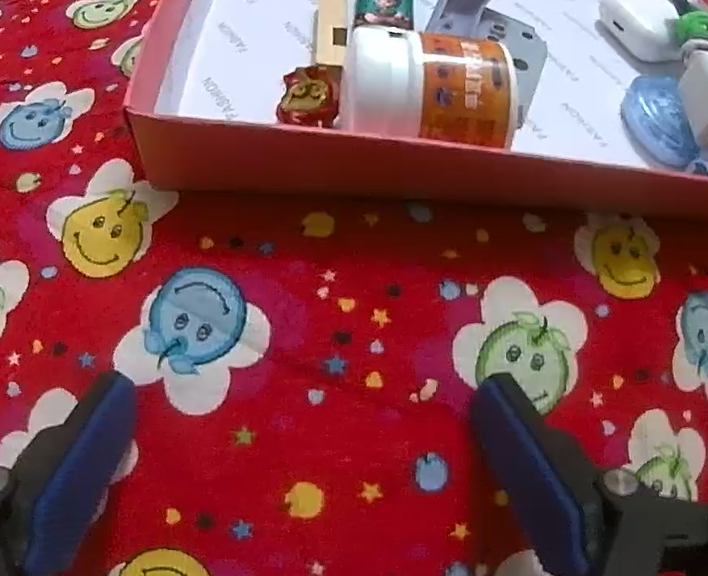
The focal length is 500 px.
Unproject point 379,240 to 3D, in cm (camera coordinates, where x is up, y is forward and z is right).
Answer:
(1.3, 13.8, 0.7)

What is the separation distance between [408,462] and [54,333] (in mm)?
98

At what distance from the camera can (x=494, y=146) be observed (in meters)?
0.12

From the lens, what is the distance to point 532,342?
12.8 centimetres

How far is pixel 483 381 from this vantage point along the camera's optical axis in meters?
0.11

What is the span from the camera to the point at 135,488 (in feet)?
0.34

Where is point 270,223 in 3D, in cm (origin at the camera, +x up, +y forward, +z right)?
(1.8, 13.7, -2.3)

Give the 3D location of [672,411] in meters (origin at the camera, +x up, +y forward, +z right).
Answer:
(-0.038, 0.121, 0.095)

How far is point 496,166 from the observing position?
0.12 meters

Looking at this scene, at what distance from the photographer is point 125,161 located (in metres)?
0.14

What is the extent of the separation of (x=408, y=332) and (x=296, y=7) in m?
0.14

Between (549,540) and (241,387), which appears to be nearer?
(549,540)

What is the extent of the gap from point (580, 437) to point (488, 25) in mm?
155

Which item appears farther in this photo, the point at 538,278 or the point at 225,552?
the point at 538,278

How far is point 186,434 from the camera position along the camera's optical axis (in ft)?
0.37

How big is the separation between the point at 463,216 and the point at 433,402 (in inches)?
2.21

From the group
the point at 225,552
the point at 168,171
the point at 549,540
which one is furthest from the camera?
the point at 168,171

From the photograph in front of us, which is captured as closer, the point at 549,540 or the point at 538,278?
the point at 549,540

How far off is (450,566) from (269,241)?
9.8 centimetres

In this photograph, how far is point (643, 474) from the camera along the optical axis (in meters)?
0.11

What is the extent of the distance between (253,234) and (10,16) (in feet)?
0.63

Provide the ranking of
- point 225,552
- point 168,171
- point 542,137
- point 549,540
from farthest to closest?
point 542,137 → point 168,171 → point 225,552 → point 549,540

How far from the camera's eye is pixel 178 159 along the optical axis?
12.3 cm
